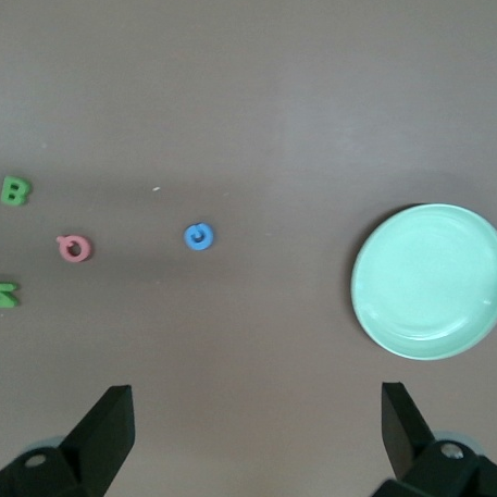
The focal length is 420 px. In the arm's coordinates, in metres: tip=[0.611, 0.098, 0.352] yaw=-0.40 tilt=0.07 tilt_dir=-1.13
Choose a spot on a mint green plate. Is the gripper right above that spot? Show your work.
Mint green plate: pixel (431, 284)
Going straight down, the gripper lands at: (258, 240)
Offset right in the picture ≈ 0.218 m
Offset up in the picture ≈ -0.062 m
Picture right, in the arm's axes = (cos(yaw), sin(yaw)) = (cos(-0.40), sin(-0.40)) = (0.921, -0.389)
Picture up, in the arm's axes = (-sin(yaw), cos(yaw)) = (0.389, 0.921)
Move = offset right × picture right + offset up × picture up = 0.218 × (0.921, -0.389) + (-0.062) × (0.389, 0.921) = (0.177, -0.142) m
Target = tip + move = (0.611, 0.098) + (0.177, -0.142) = (0.788, -0.044) m
Length of the move = √(0.177² + (-0.142)²) = 0.227 m
Lined up (within 0.02 m)? 0.227 ≥ 0.02, so no
